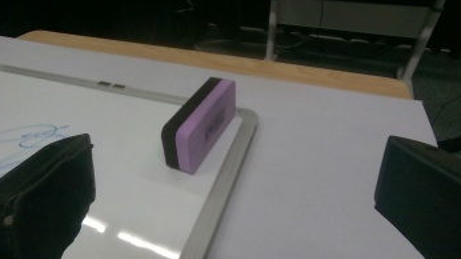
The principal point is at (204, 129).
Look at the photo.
### Give me the signed offset of the eraser from the camera along each of the axes x right, y down, z forward, in cm.
[-1.0, 0.0, 25.5]

